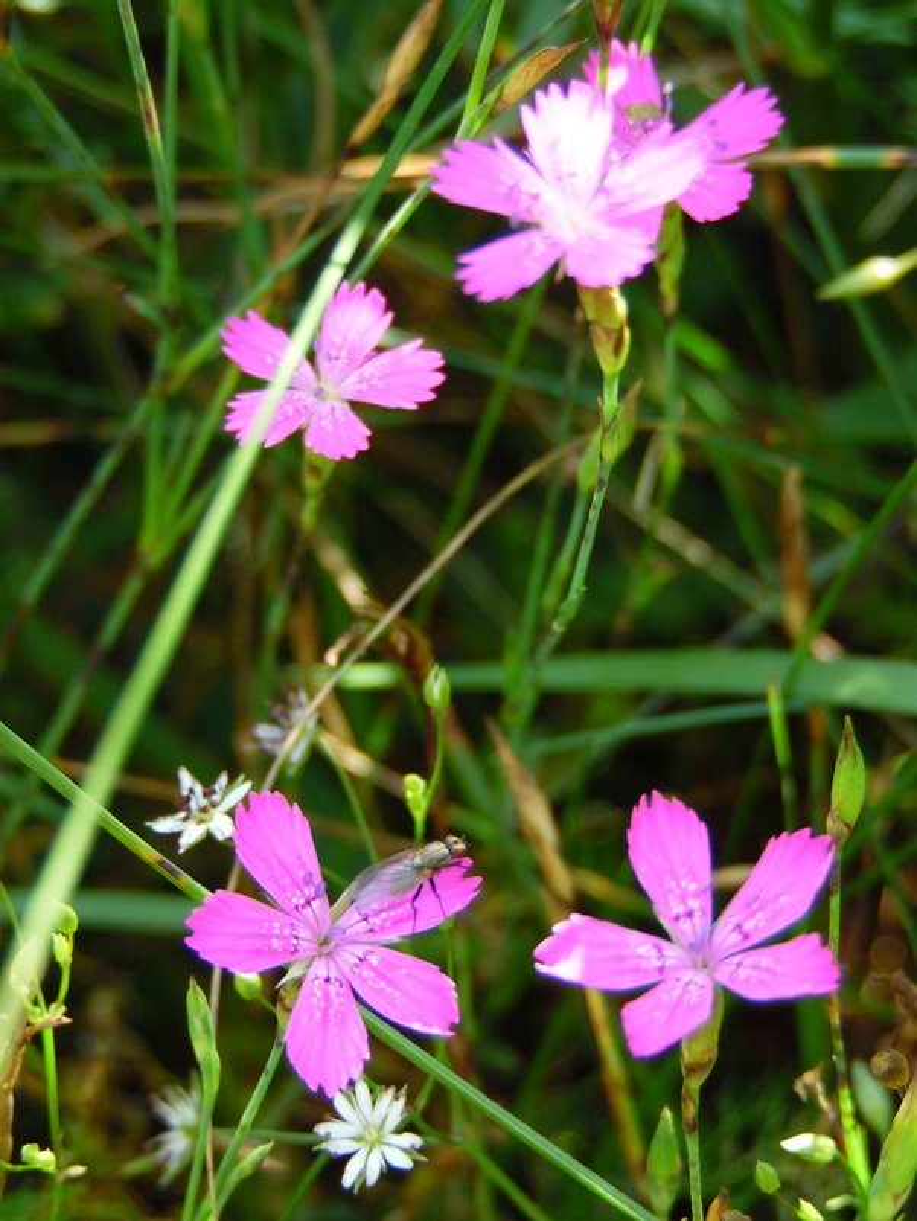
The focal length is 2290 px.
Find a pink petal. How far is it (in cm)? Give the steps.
Position in the image: (674, 866)
Endpoints: (654, 793), (696, 951)
Size in pixels = √((696 − 654)² + (951 − 793)²) = 163 px
Actual size ≈ 1.0 cm
Depth = focal length × actual size ÷ size in pixels = 2290 × 1.0 ÷ 163 = 14.0 cm
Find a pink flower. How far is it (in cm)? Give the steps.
Position in the image: (693, 930)
Endpoints: (538, 970), (821, 884)
Size in pixels = √((821 − 538)² + (970 − 884)²) = 296 px
Actual size ≈ 1.8 cm
Depth = focal length × actual size ÷ size in pixels = 2290 × 1.8 ÷ 296 = 13.9 cm
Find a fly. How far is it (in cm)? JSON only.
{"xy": [404, 874], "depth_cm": 13.8}
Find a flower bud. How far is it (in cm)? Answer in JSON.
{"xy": [847, 785], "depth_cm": 14.1}
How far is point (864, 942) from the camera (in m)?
0.203
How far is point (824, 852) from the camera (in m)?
0.137
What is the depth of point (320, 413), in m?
0.152
